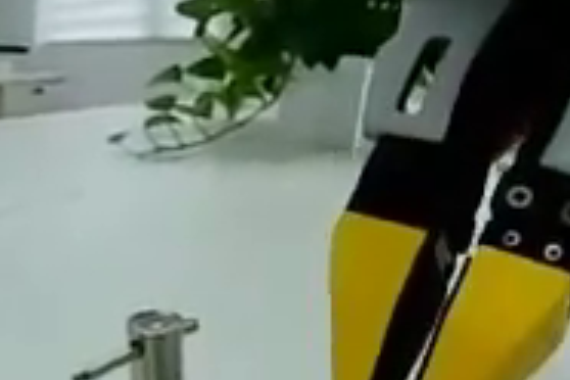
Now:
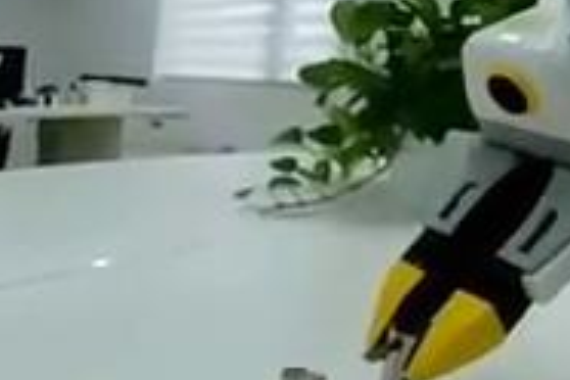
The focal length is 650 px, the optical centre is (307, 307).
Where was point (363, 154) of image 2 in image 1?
[247, 91]
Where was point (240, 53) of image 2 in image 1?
[121, 12]
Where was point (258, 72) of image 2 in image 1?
[139, 29]
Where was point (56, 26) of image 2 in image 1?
out of view
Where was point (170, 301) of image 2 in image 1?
[26, 256]
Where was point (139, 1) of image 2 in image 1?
out of view
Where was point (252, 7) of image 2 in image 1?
out of view
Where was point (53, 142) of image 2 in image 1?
out of view
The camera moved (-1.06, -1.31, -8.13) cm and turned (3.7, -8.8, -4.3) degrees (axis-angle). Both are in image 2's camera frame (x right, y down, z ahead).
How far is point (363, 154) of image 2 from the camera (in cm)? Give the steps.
In image 1: (247, 91)
Lens distortion: too large to triangulate
Estimated depth ≈ 87.6 cm
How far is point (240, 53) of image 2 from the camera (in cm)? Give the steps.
In image 1: (121, 12)
Lens distortion: too large to triangulate
Estimated depth ≈ 371.9 cm
